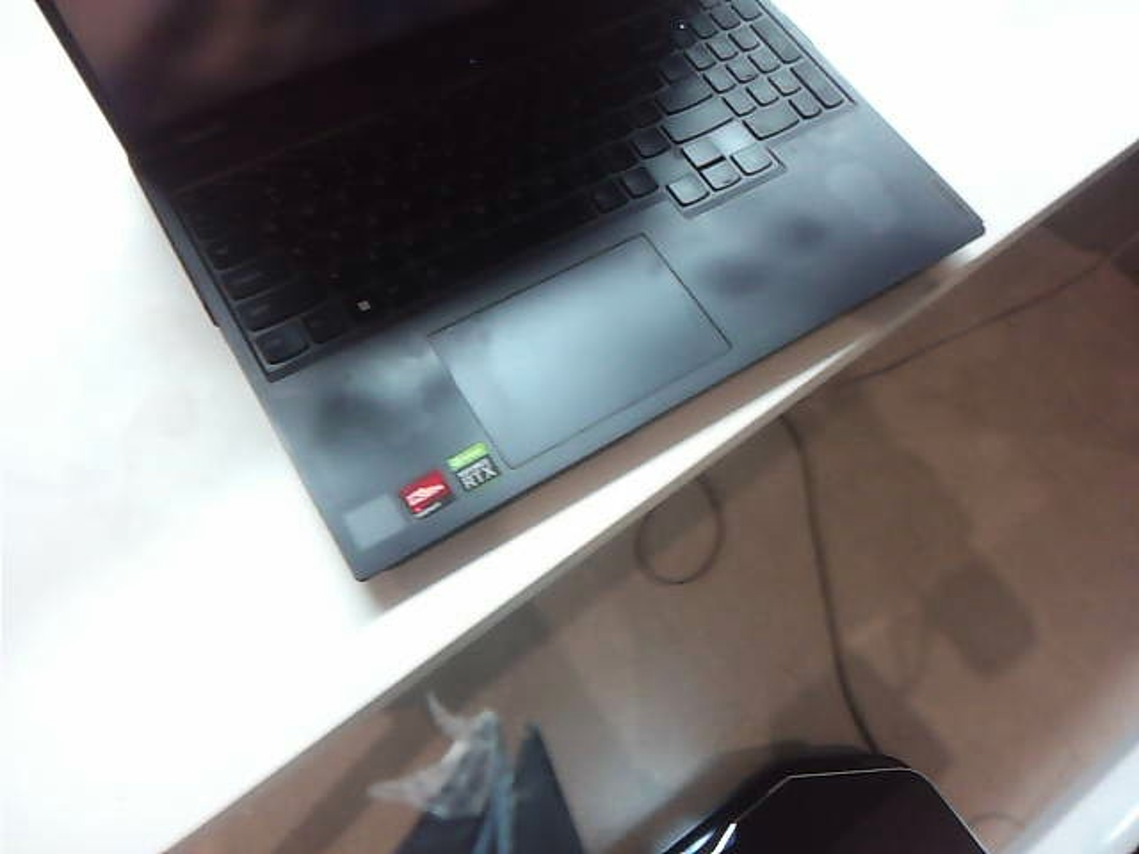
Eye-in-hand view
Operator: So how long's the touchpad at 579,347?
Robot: 11.9 cm
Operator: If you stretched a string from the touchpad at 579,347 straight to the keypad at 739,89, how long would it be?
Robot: 19.0 cm
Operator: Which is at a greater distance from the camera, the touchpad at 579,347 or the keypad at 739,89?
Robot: the keypad
